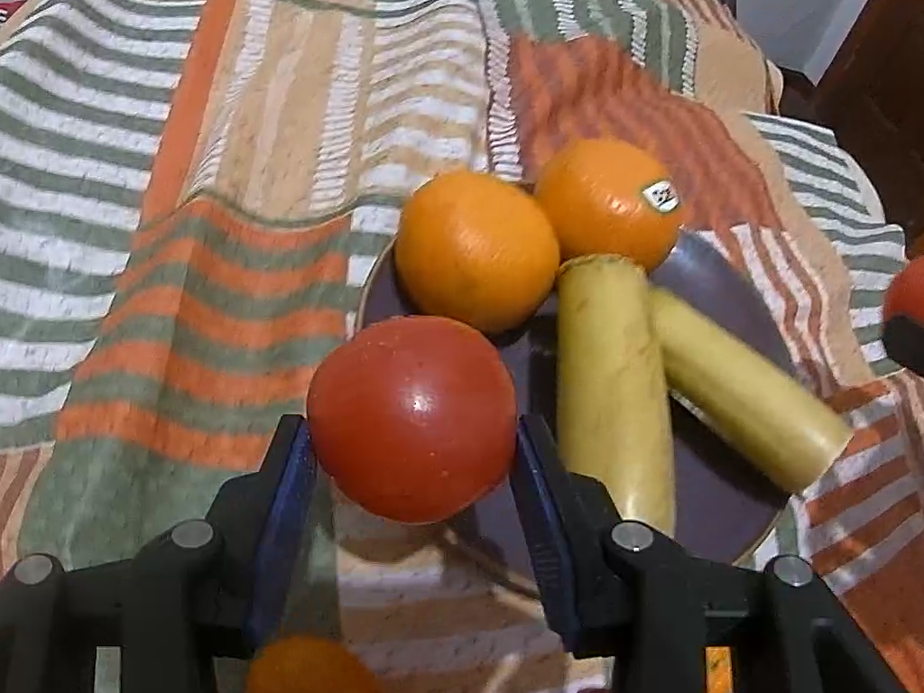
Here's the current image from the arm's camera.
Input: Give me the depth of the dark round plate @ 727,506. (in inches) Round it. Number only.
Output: 7
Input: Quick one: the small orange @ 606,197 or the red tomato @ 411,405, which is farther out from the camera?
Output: small orange
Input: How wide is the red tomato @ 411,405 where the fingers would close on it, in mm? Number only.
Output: 41
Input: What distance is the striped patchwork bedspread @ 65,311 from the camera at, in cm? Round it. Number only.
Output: 20
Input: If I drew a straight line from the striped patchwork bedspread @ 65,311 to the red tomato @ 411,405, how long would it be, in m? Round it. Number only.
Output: 0.18
